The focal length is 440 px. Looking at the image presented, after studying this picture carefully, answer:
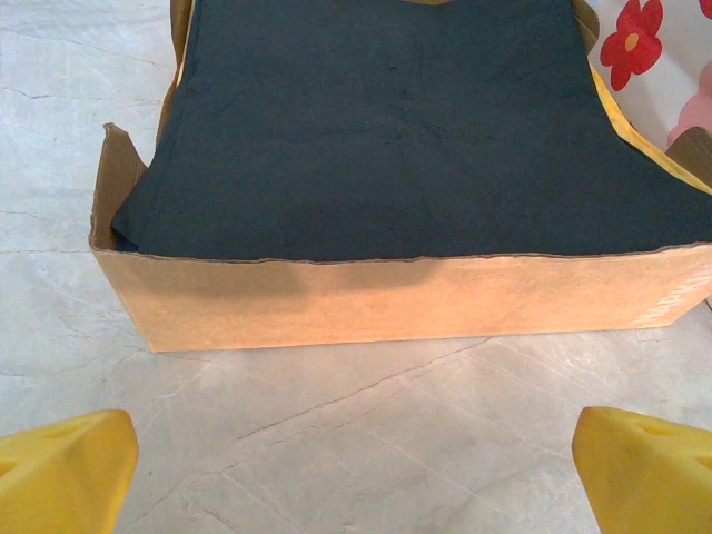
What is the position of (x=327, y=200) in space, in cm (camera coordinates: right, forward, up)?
(-0.7, 14.2, 2.2)

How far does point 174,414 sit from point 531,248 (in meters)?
0.12

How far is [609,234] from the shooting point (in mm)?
133

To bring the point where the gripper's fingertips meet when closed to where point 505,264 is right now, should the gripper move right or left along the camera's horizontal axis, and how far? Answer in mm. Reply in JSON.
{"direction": "right", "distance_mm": 43}

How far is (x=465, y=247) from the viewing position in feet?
0.41

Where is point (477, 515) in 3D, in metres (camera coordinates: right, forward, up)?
(0.039, 0.130, -0.074)

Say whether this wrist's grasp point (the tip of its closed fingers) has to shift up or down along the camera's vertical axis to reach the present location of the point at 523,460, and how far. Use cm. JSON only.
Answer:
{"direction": "down", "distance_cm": 2.7}

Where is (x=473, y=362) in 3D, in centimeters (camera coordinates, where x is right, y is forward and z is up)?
(4.6, 16.1, -3.5)

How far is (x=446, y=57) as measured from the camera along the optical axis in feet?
0.70

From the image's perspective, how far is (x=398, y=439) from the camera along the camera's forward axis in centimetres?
14.2

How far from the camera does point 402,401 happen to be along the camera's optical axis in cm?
15.0

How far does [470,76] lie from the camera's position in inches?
8.06

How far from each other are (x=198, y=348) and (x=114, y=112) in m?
0.15

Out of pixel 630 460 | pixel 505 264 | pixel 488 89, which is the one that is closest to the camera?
pixel 630 460

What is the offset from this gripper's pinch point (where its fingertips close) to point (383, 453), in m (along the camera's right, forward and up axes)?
(0.010, 0.046, -0.024)

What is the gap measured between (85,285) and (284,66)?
0.410 ft

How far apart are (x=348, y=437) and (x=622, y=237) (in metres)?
0.10

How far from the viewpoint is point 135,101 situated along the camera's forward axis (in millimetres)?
235

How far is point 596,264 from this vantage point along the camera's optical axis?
0.13 meters

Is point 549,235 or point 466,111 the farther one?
point 466,111

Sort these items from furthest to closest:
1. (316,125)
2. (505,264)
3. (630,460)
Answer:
(316,125) → (505,264) → (630,460)

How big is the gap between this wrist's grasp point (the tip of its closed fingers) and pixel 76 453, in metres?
0.05

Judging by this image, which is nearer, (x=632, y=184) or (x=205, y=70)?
(x=632, y=184)

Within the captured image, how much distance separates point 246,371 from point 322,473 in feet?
0.14

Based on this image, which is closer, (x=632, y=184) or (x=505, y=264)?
(x=505, y=264)

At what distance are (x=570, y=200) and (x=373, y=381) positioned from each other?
9.2cm

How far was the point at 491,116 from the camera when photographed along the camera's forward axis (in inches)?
7.32
